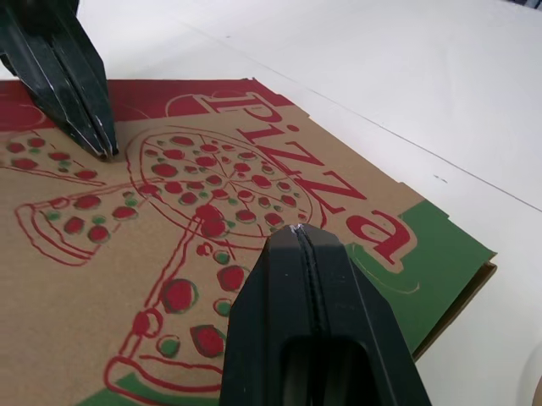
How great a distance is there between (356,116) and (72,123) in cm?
24.8

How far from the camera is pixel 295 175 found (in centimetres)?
18.1

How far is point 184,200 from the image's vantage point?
0.141m

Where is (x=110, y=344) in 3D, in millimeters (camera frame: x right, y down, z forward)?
(-43, 38, 89)

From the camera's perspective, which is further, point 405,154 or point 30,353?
point 405,154

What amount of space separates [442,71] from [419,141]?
13.5 centimetres

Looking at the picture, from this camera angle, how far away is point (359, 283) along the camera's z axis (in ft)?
0.227

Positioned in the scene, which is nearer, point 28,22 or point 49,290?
point 49,290

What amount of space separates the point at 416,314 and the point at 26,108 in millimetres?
194

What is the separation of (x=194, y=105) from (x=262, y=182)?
8.0cm

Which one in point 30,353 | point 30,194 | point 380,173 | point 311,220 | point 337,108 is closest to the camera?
point 30,353

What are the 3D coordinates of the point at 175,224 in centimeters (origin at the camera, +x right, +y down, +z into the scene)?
(-3.7, 0.8, 12.9)

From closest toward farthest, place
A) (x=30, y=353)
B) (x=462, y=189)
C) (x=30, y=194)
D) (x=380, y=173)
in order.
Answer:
(x=30, y=353) → (x=30, y=194) → (x=380, y=173) → (x=462, y=189)

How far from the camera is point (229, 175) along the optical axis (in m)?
0.163

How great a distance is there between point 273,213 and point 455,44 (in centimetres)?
40.4

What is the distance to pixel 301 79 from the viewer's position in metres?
0.355

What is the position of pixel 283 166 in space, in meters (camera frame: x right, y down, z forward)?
(0.006, -0.021, 0.185)

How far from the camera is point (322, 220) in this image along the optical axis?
157mm

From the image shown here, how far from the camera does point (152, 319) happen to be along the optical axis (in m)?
0.098

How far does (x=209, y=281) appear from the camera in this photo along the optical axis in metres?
0.113

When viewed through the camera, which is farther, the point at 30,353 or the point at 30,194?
the point at 30,194

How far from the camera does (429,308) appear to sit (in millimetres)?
132

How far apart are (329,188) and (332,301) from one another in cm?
12.1
